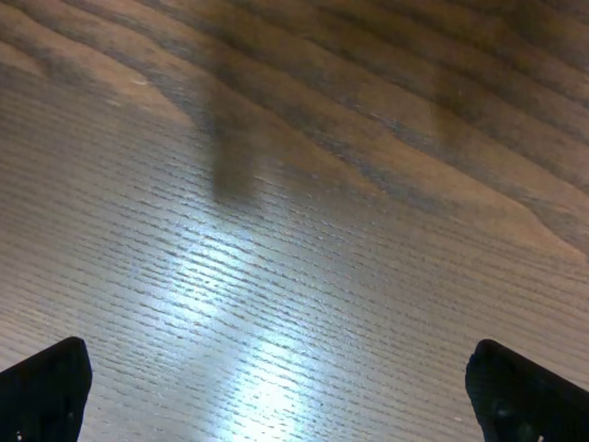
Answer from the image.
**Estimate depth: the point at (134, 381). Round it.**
Seen from the camera, the point at (134, 381) lies at a depth of 18cm.

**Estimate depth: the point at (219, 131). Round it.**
Seen from the camera, the point at (219, 131) lies at a depth of 15cm.

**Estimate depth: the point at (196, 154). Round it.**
Seen from the camera, the point at (196, 154) lies at a depth of 15cm.

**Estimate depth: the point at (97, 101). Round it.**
Seen from the camera, the point at (97, 101) lies at a depth of 15cm.

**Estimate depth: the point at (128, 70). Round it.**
Seen from the camera, the point at (128, 70) lies at a depth of 14cm.

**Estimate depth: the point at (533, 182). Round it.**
Seen from the camera, the point at (533, 182) lies at a depth of 15cm.

